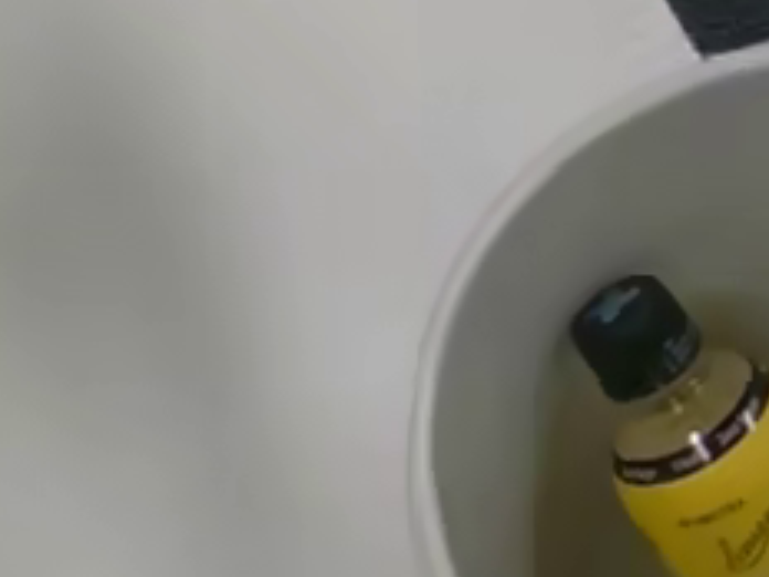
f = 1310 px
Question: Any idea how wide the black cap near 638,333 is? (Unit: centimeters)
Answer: 3.0 cm

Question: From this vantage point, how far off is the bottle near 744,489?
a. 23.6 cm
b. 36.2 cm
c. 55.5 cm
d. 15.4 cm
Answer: b. 36.2 cm

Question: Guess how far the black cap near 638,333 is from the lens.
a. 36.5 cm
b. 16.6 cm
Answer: a. 36.5 cm

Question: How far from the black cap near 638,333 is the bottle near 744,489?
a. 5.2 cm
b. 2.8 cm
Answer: a. 5.2 cm

